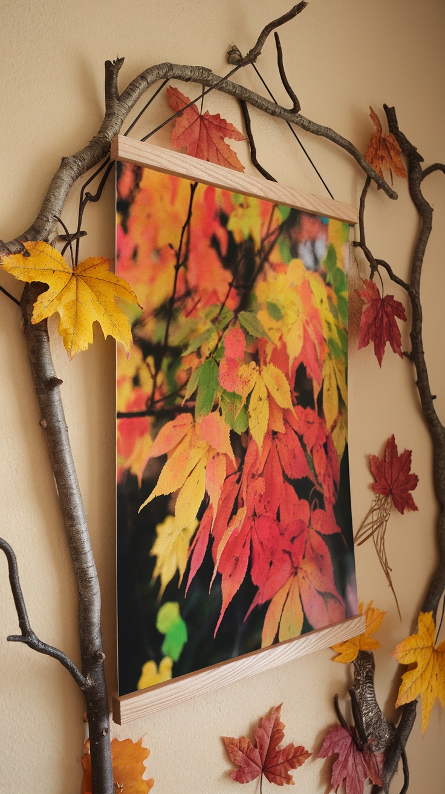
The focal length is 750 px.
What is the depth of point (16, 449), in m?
0.674
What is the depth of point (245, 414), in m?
0.797
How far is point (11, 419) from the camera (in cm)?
67.3
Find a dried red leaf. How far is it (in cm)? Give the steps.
Position in the image: (266, 753)
Endpoints: (230, 756), (310, 753)
Size in the image = sqrt((310 - 230)**2 + (756 - 753)**2) = 80 px
Actual size ~ 8.8 cm
Distance = focal length * actual size / size in the image = 750 * 8.8 / 80 = 82.5 cm
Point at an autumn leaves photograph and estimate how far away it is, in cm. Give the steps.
Position in the image: (228, 425)
Endpoints: (224, 659), (228, 190)
Size in the image = sqrt((228 - 224)**2 + (659 - 190)**2) = 469 px
Actual size ~ 48.5 cm
Distance = focal length * actual size / size in the image = 750 * 48.5 / 469 = 77.6 cm
